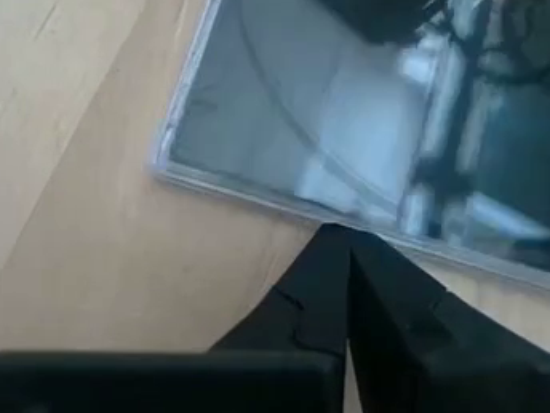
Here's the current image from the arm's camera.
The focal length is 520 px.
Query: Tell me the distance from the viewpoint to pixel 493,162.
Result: The camera is 10.8 cm from pixel 493,162.
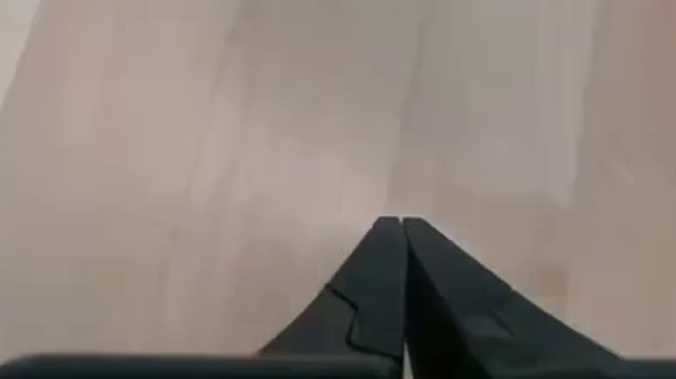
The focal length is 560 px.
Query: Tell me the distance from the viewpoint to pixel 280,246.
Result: The camera is 12.1 cm from pixel 280,246.
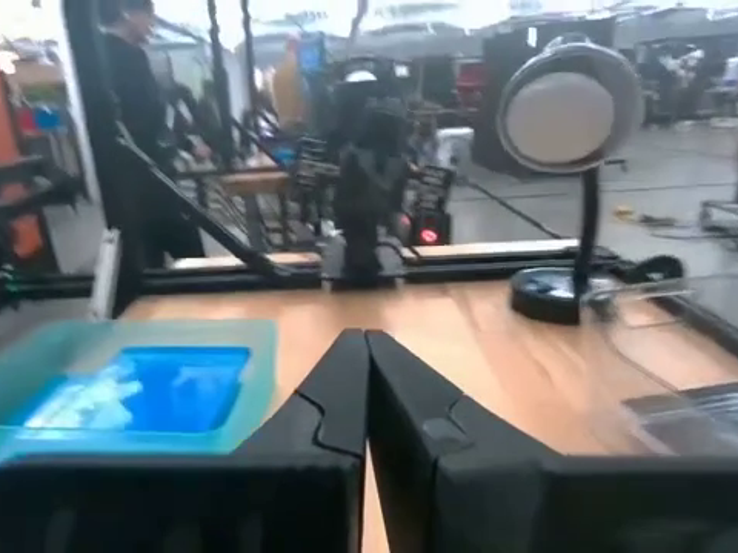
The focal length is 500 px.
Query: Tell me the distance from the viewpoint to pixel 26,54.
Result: The camera is 314.8 cm from pixel 26,54.
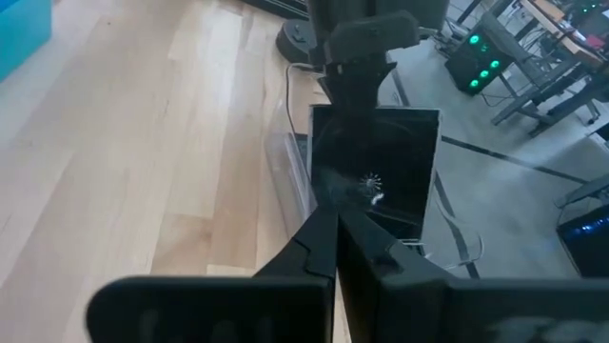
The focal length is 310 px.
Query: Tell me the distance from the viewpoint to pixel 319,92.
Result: The camera is 52.3 cm from pixel 319,92.
